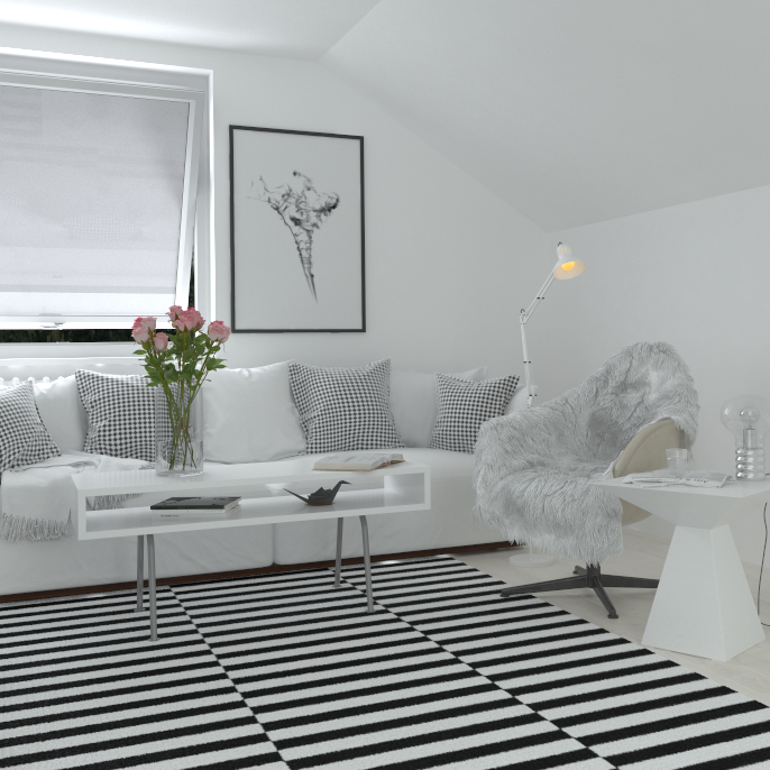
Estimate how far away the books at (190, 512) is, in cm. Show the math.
Edges: (152, 512), (238, 506)
Real span ≈ 30.7 cm
Apparent span = √((238 - 152)² + (512 - 506)²) = 86 px
Focal length ≈ 1000 px
Distance = focal length · real span / apparent span = 1000 · 30.7 / 86 = 357.0 cm
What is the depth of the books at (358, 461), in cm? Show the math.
Edges: (315, 461), (402, 461)
Real span ≈ 32.5 cm
Apparent span = 402 - 315 = 87 px
Distance = focal length · real span / apparent span = 1000 · 32.5 / 87 = 373.6 cm
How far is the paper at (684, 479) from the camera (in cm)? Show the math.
Edges: (624, 476), (732, 479)
Real span ≈ 34.4 cm
Apparent span = √((732 - 624)² + (479 - 476)²) = 108 px
Distance = focal length · real span / apparent span = 1000 · 34.4 / 108 = 318.5 cm
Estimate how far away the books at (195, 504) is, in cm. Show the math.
Edges: (151, 505), (238, 504)
Real span ≈ 30.9 cm
Apparent span = √((238 - 151)² + (505 - 504)²) = 87 px
Distance = focal length · real span / apparent span = 1000 · 30.9 / 87 = 355.2 cm
